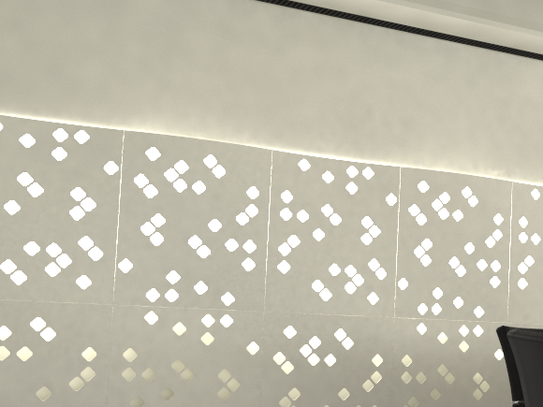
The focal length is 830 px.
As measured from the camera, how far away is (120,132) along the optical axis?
315 centimetres

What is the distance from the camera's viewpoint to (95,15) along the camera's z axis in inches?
127

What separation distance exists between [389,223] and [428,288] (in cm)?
34

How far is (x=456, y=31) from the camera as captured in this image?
366 cm

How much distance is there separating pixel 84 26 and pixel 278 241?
110 centimetres

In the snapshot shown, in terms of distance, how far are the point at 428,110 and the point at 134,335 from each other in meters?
1.64

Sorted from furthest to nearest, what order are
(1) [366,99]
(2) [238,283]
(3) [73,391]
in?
(1) [366,99], (2) [238,283], (3) [73,391]

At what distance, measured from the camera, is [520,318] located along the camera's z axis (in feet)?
12.3

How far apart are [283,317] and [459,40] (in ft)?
4.97

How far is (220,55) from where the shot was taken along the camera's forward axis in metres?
3.39

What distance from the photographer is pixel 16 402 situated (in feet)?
9.59

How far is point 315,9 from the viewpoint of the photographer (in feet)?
11.5

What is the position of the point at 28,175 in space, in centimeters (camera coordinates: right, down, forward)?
(-88, -10, 307)

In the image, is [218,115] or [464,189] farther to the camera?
[464,189]

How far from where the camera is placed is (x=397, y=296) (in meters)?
3.52

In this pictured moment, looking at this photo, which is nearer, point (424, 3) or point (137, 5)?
point (137, 5)

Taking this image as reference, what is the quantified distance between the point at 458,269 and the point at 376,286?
1.54 ft

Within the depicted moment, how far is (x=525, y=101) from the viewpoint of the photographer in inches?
155

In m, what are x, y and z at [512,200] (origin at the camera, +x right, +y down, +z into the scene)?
(1.11, -0.01, 3.79)

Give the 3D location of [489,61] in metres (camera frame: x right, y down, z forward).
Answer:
(1.02, -0.66, 3.88)

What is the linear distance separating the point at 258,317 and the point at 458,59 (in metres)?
1.53

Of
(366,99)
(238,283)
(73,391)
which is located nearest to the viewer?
(73,391)

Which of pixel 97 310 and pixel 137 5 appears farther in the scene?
pixel 137 5
